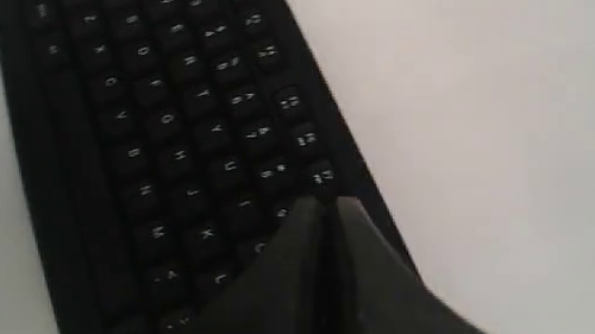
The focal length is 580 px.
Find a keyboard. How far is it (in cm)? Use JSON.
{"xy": [174, 115], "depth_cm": 26.7}
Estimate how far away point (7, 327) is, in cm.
25.4
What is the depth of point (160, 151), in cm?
26.1
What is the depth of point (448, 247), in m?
0.26
